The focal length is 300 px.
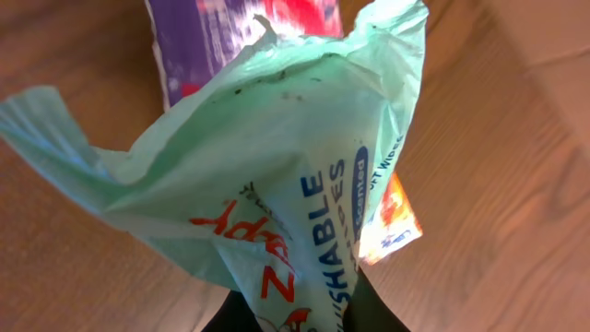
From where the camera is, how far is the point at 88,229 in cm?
21.1

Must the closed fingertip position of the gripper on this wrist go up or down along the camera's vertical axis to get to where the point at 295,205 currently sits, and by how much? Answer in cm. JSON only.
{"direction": "up", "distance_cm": 2.7}

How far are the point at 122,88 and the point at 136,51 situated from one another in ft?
0.097

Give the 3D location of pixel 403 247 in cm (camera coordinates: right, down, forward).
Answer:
(10.7, 8.0, 28.7)

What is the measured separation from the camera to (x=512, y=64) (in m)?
0.327

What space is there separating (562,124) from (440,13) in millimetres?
208

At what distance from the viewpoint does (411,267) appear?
0.290 m

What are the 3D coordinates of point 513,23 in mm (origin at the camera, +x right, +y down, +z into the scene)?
(245, -156, 327)

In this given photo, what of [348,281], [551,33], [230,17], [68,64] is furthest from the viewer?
[551,33]

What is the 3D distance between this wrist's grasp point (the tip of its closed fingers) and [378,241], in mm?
165

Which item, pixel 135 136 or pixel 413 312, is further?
pixel 413 312

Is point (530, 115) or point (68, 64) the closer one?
point (68, 64)

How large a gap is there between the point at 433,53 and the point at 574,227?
0.281 metres

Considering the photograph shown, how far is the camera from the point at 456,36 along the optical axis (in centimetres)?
30.5

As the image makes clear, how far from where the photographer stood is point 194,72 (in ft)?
0.576

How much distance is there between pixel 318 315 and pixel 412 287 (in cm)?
26.9

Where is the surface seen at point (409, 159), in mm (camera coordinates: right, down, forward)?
(113, -5, 288)

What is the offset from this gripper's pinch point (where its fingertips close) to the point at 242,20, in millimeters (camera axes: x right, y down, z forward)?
(-29, -121, 84)

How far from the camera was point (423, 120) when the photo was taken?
0.961 feet

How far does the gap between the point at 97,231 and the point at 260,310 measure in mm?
204

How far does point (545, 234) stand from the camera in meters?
0.343

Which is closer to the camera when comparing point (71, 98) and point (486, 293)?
point (71, 98)

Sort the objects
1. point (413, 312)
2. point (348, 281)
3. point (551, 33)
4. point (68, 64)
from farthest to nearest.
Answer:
point (551, 33) → point (413, 312) → point (68, 64) → point (348, 281)

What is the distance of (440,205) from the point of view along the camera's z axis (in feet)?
0.982

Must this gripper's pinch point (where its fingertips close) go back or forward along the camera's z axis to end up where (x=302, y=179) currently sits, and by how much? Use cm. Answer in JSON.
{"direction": "back", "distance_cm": 3.9}

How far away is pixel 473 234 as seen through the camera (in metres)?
0.312

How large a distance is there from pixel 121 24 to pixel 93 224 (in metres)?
0.146
